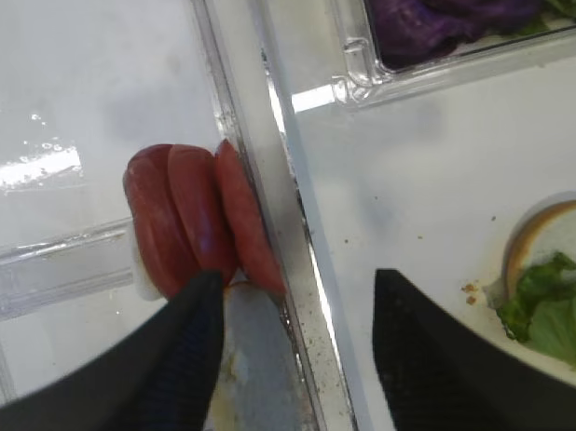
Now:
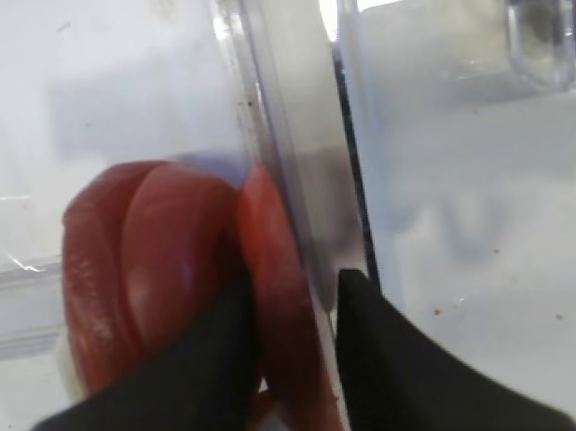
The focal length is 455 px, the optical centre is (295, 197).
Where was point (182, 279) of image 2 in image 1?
[193, 184]
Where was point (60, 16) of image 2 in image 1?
[111, 73]
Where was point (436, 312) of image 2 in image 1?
[346, 241]
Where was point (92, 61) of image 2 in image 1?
[130, 98]
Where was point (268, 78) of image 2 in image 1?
[234, 102]
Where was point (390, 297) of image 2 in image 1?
[318, 233]
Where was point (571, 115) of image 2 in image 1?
[405, 114]
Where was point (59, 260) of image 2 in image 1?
[101, 226]
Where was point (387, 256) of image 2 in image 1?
[313, 206]
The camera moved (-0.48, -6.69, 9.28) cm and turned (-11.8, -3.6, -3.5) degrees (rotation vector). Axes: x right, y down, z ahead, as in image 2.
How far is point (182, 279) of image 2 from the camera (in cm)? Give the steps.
Match in image 1: (193, 184)
Lens distortion: small
Corrected for the turn = (193, 184) rotated by (11.8, 3.6, 3.5) degrees = (224, 84)
Parallax in y = 84 - 279 = -195 px
Pixels from centre = 84 - 197 = -113 px
Depth = (focal length * move down - pixels from centre * move ahead) / parallax = (455 * (-6.69) - (-113) * 9.28) / (-195) = (-3043.95 - (-1048.64)) / (-195) = -1995.31 / (-195) = 10.2 cm
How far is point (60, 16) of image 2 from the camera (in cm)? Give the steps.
Match in image 1: (111, 73)
Lens distortion: small
Corrected for the turn = (111, 73) rotated by (11.8, 3.6, 3.5) degrees = (141, -42)
Parallax in x = 141 - 60 = 81 px
Pixels from centre = 141 - 295 = -154 px
Depth = (focal length * move right - pixels from centre * move ahead) / parallax = (455 * (-0.48) - (-154) * 9.28) / 81 = (-218.4 - (-1429.12)) / 81 = 1210.72 / 81 = 14.9 cm
